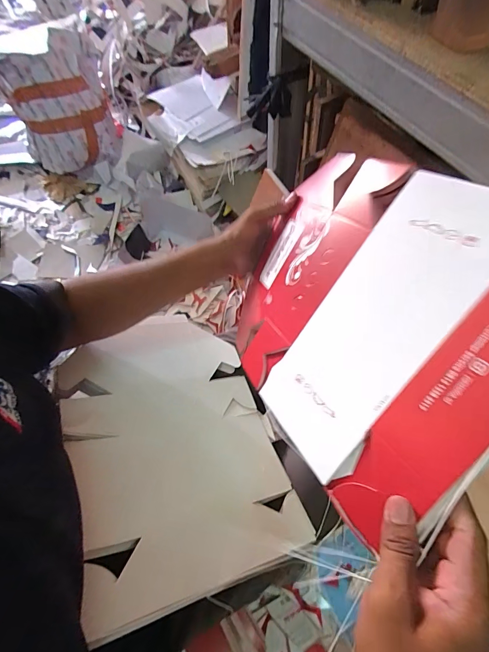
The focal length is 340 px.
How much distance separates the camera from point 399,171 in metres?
0.33

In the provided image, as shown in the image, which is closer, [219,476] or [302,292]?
[302,292]

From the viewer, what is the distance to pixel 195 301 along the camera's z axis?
1.11 meters

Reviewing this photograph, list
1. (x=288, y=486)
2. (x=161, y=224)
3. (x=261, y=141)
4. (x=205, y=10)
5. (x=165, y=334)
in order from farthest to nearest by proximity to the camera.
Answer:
(x=205, y=10) → (x=161, y=224) → (x=261, y=141) → (x=165, y=334) → (x=288, y=486)

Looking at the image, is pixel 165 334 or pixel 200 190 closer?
pixel 165 334

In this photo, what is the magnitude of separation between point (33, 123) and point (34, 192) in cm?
27.0

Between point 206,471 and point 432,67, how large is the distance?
1.836 feet

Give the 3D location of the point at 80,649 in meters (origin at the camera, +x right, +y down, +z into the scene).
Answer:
(-0.120, 0.237, 0.249)

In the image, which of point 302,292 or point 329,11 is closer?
point 302,292

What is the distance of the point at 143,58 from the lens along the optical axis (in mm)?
1559

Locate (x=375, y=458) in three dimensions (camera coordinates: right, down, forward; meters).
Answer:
(0.103, 0.105, 0.264)

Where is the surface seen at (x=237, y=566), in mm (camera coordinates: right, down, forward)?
(-7, 263, 369)

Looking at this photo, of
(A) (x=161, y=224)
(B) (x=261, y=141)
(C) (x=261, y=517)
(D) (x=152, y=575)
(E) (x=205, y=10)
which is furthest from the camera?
(E) (x=205, y=10)

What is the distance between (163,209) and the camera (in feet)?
4.25

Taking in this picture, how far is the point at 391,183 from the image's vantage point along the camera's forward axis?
333 millimetres

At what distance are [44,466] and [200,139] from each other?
1.12 m

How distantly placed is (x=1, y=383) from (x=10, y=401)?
0.061 feet

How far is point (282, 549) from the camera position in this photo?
0.40 m

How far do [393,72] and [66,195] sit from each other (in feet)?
4.49

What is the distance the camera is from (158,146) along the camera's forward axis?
4.717ft

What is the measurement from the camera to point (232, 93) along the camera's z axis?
1206 mm

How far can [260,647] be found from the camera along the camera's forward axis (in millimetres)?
615

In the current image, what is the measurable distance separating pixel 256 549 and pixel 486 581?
0.26 metres
